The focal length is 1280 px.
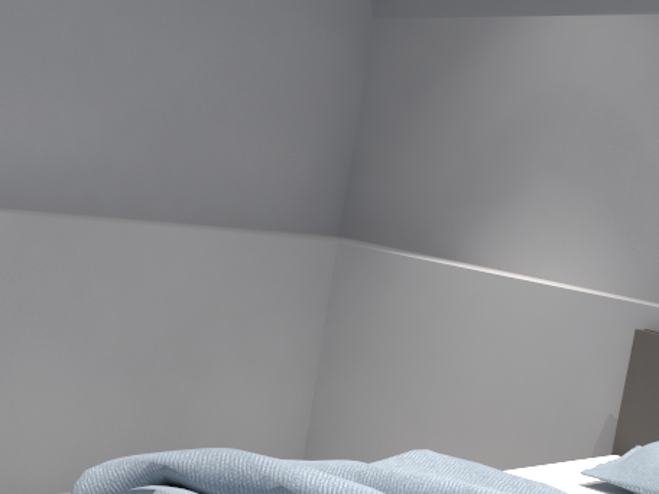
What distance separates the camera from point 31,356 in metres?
4.00

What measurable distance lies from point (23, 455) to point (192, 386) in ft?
2.31

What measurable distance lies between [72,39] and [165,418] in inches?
52.8

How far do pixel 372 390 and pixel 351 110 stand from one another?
116 cm

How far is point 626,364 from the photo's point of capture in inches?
170

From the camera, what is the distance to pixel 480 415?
181 inches

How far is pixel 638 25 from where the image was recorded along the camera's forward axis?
4.48 metres

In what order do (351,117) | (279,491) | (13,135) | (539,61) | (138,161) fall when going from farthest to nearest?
(351,117), (539,61), (138,161), (13,135), (279,491)

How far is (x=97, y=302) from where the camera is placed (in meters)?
4.15

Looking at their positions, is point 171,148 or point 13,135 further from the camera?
point 171,148

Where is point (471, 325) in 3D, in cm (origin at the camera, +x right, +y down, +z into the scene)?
(50, 28, 462)

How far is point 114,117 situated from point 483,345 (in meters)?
1.52

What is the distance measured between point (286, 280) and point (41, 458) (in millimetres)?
1163

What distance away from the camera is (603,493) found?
3599 mm

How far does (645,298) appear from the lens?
4.43 meters

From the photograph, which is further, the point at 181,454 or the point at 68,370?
the point at 68,370

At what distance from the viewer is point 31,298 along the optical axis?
3.96 m

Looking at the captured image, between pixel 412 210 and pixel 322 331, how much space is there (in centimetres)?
60

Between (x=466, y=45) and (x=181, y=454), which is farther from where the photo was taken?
(x=466, y=45)

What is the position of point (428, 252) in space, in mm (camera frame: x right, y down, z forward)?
(380, 18, 5006)

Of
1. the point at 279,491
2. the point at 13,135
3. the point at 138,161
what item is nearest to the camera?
the point at 279,491

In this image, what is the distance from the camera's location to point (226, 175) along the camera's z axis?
4739mm

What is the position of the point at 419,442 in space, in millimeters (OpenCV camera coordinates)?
(324, 708, 4717)
